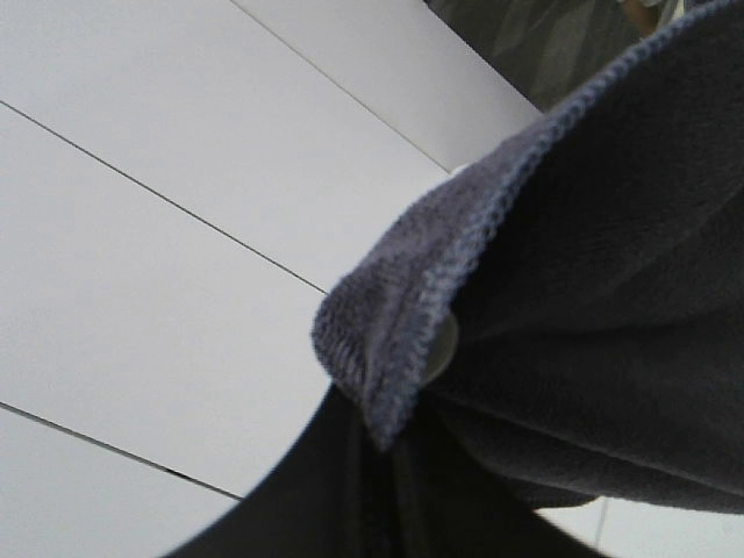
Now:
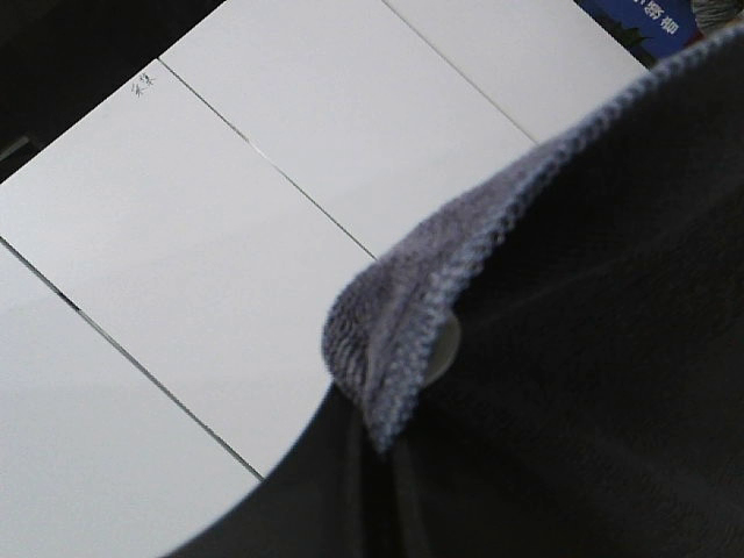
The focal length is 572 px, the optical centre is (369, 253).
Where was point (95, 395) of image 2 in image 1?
out of view
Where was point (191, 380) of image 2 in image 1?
out of view
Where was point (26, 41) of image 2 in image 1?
out of view
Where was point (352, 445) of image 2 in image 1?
on the gripper
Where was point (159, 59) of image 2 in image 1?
out of view
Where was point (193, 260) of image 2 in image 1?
out of view
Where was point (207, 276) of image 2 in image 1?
out of view
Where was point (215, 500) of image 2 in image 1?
out of view
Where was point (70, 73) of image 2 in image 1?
out of view
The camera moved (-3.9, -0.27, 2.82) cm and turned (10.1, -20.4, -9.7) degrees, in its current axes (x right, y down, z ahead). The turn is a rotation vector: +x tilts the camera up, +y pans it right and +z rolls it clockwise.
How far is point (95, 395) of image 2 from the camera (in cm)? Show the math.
In image 1: out of view, so can't triangulate
Estimated depth ≈ 89.2 cm
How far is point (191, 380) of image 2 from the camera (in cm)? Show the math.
In image 1: out of view, so can't triangulate
Estimated depth ≈ 91.6 cm
